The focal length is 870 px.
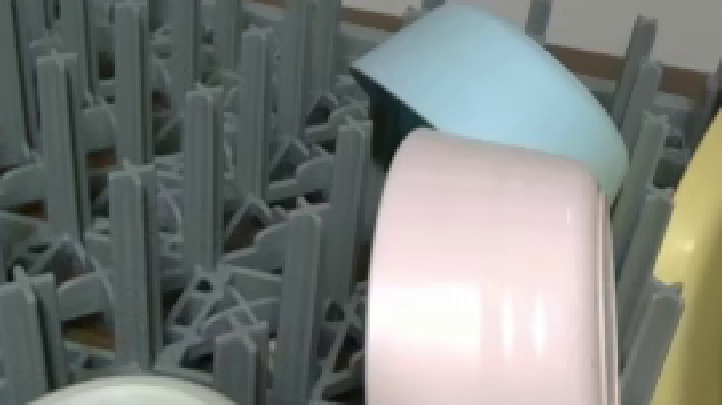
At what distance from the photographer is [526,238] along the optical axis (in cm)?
19.7

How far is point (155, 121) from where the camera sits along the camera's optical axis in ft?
1.43

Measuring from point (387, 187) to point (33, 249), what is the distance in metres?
0.20

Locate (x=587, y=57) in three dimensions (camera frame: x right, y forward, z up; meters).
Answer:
(0.161, 0.593, 0.103)

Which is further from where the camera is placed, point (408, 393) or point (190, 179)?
point (190, 179)

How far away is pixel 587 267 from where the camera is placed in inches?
7.74

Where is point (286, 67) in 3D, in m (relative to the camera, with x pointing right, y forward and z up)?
(-0.034, 0.425, 0.065)

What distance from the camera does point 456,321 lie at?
18.4 centimetres

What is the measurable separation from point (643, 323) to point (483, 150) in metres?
0.07

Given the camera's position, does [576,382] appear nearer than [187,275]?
Yes

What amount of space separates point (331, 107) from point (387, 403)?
0.30 metres

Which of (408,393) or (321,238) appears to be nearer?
(408,393)

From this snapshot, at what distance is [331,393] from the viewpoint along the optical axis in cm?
30.9

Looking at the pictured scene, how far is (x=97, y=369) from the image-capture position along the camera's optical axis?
314mm

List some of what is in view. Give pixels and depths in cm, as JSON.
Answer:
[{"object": "blue bowl", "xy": [496, 99], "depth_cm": 28.5}]

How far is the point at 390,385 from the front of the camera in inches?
7.17

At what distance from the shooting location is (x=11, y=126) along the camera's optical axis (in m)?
0.41

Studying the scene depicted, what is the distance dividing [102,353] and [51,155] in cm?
7.9
